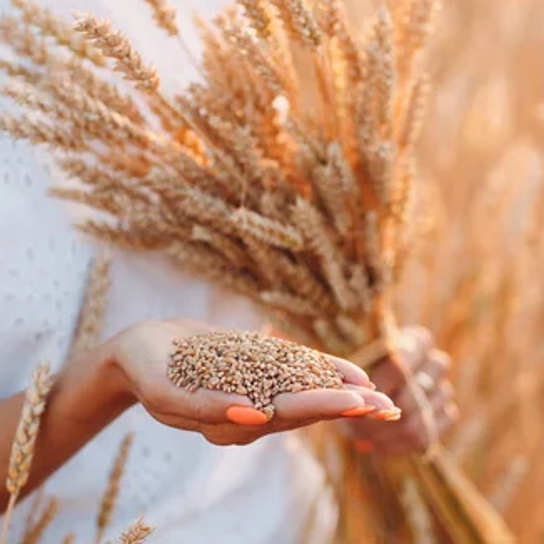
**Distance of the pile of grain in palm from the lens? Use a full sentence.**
Along the camera's viewing axis, the pile of grain in palm is 949 millimetres out.

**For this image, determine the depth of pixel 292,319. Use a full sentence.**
The camera is separated from pixel 292,319 by 1218 millimetres.

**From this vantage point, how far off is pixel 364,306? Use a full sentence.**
The distance between the lens and pixel 364,306 is 1192 millimetres.

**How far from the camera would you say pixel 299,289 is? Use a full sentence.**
From the lens, pixel 299,289 is about 1168 millimetres away.

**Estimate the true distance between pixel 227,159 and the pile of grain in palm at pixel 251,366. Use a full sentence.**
In the real scene, pixel 227,159 and the pile of grain in palm at pixel 251,366 are separated by 192 millimetres, point to point.

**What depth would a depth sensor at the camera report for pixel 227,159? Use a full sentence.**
The range from the camera to pixel 227,159 is 1098 millimetres.

